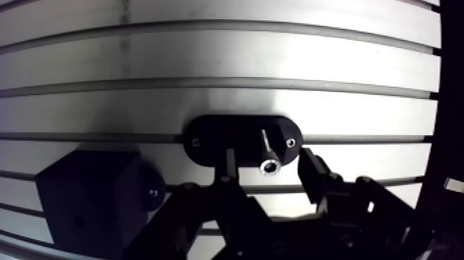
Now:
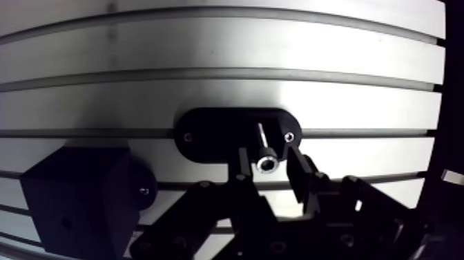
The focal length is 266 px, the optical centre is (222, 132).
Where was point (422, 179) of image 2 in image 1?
[420, 184]
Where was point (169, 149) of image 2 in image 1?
[178, 153]
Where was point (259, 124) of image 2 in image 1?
[263, 130]
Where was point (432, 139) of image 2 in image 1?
[429, 145]
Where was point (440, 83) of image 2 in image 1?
[436, 91]
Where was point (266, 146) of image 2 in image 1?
[269, 151]
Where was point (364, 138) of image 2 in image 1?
[362, 144]
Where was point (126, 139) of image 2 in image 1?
[136, 143]
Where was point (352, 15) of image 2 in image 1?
[350, 27]
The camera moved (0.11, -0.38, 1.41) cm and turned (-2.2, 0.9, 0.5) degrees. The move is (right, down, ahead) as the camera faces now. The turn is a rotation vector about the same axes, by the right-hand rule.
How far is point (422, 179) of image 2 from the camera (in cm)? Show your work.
In image 1: (420, 184)
Lens distortion: too large to triangulate
Estimated depth ≈ 24.1 cm
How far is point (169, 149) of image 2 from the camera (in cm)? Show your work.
In image 1: (178, 153)
Lens distortion: small
Corrected for the turn = (178, 153) rotated by (2.2, -0.9, -0.5) degrees = (174, 143)
Disparity in y = 143 - 149 = -6 px, too small to triangulate
Estimated depth ≈ 22.6 cm
